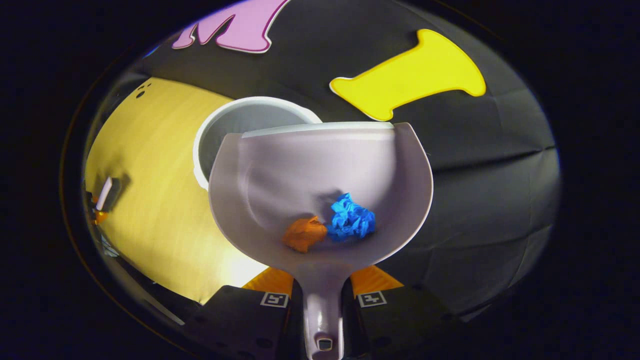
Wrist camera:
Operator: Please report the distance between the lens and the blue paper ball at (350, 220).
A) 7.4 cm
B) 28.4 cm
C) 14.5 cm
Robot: C
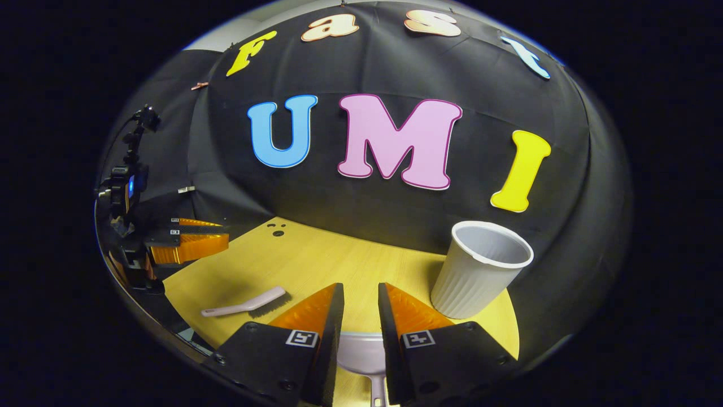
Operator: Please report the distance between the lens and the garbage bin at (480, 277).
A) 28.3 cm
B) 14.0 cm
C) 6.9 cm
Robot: A
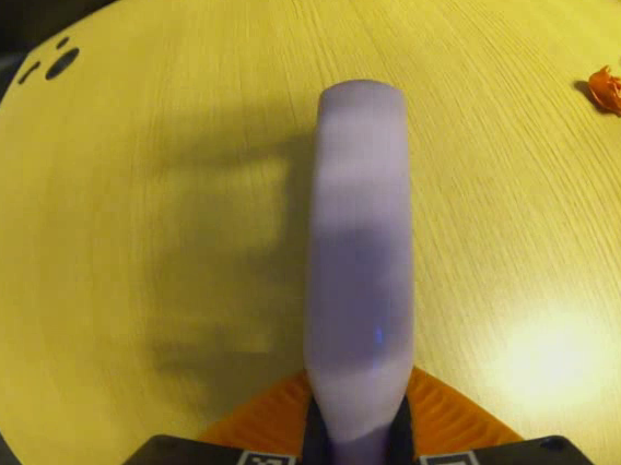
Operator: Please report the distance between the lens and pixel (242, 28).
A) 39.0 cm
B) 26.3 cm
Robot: B
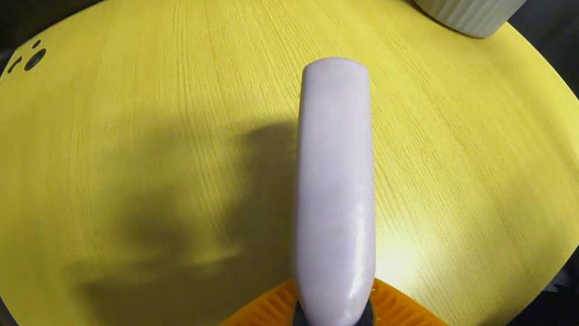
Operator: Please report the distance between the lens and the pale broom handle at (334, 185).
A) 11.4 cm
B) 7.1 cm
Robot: A
